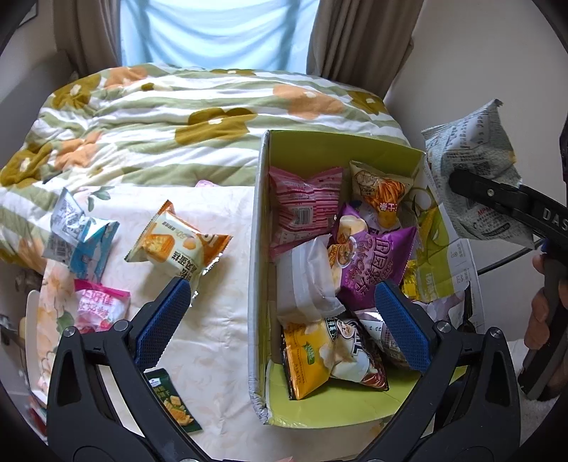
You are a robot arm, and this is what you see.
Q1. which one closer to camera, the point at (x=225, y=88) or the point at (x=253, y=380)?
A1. the point at (x=253, y=380)

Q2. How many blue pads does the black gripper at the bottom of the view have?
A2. The gripper has two blue pads.

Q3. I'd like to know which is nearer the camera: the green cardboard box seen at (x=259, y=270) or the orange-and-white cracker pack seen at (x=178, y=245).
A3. the green cardboard box

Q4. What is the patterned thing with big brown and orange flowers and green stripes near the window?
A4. It is a floral bedcover spread over a bed.

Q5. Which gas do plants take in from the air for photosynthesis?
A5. Carbon dioxide.

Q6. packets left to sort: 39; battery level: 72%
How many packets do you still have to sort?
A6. I still have 39 packets left to sort.

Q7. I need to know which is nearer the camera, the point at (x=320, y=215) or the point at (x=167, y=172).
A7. the point at (x=320, y=215)

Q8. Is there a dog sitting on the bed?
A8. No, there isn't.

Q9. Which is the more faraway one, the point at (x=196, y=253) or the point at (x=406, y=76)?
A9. the point at (x=406, y=76)

